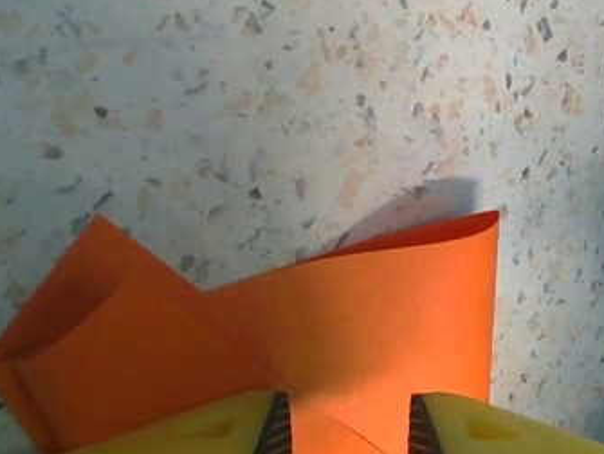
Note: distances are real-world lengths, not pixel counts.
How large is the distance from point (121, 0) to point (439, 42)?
0.162 feet

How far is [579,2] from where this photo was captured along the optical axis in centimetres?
12.2

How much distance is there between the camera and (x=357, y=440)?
10.8cm

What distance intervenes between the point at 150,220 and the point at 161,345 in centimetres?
1.4

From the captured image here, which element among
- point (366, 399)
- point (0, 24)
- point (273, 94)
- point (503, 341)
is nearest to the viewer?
point (0, 24)

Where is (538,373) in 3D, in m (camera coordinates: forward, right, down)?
(0.142, 0.048, 0.030)

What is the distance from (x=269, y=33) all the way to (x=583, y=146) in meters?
0.078

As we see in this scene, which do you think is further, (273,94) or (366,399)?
(366,399)

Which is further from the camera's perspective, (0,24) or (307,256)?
(307,256)

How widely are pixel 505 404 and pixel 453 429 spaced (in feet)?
0.209

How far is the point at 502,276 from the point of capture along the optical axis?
12.6 cm

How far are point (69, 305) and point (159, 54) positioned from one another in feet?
0.092

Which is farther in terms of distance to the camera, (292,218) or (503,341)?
(503,341)

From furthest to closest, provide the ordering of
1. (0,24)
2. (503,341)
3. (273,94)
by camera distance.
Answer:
(503,341) → (273,94) → (0,24)

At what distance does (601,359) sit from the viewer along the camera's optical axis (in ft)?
0.521

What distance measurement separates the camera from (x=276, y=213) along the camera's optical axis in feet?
0.297

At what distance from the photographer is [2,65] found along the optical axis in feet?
0.216

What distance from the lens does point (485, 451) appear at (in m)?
0.073

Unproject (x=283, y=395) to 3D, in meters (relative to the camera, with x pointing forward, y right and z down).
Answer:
(0.089, -0.002, 0.021)

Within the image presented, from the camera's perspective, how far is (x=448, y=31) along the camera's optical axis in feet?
0.335

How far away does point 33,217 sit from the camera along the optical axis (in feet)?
0.235

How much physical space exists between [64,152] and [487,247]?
0.068 meters

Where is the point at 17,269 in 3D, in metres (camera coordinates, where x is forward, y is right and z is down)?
(0.072, -0.028, 0.004)
